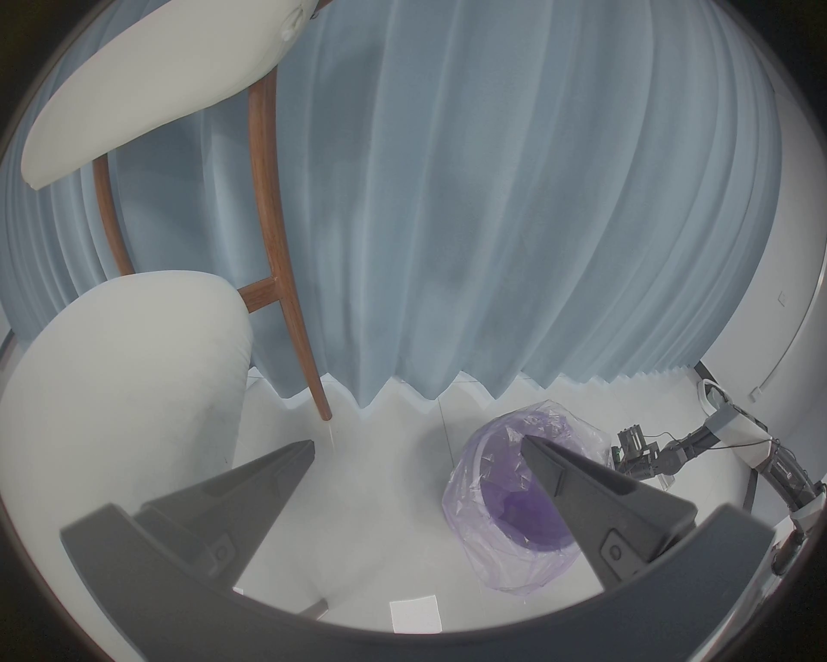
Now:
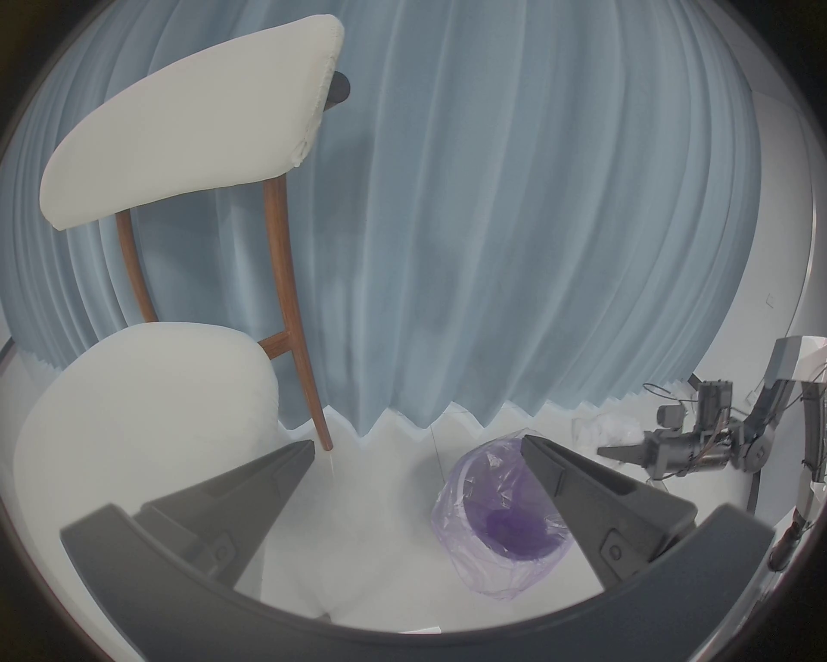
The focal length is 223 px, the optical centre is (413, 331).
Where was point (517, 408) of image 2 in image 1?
[530, 380]
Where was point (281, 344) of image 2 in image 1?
[266, 292]
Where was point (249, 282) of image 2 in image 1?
[232, 224]
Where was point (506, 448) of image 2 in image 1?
[527, 421]
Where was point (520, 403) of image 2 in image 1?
[533, 375]
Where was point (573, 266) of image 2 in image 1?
[605, 221]
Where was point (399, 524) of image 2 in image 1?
[403, 502]
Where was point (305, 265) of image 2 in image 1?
[298, 205]
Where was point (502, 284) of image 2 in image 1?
[524, 238]
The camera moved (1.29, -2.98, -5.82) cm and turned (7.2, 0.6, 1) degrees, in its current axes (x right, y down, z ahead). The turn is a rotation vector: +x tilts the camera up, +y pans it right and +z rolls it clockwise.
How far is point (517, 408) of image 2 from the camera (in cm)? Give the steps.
In image 1: (530, 380)
Lens distortion: too large to triangulate
Depth ≈ 75.9 cm
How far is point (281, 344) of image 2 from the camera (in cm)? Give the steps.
In image 1: (266, 292)
Lens distortion: too large to triangulate
Depth ≈ 28.6 cm
